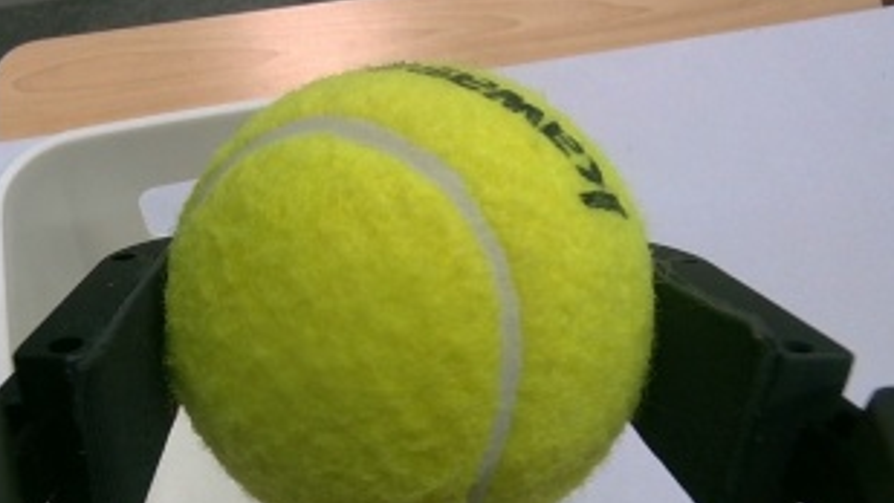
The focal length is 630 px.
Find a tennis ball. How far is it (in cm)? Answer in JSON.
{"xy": [409, 299], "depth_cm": 7.2}
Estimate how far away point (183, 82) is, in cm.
33.6
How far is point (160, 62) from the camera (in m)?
0.344
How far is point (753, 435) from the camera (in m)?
0.079
